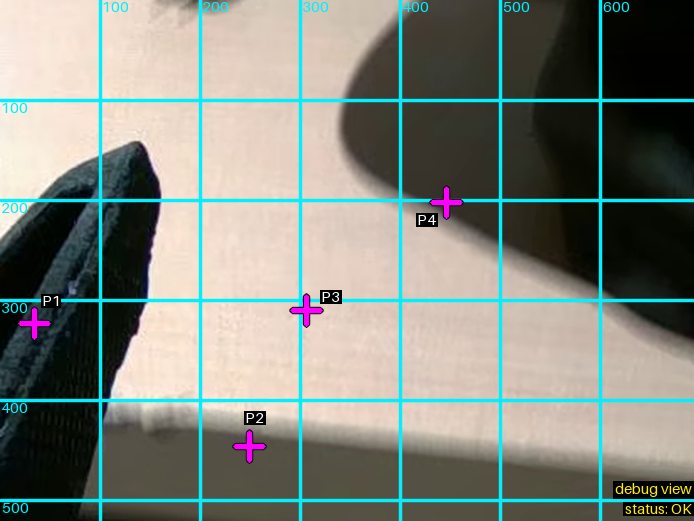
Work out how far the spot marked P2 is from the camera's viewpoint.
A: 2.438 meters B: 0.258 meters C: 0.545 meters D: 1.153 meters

B

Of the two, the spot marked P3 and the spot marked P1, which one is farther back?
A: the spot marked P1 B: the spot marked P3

B

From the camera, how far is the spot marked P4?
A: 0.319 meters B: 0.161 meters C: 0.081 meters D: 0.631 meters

A

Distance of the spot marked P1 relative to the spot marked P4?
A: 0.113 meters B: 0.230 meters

B

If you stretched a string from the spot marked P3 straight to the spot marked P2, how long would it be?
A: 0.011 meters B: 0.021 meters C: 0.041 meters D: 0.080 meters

C

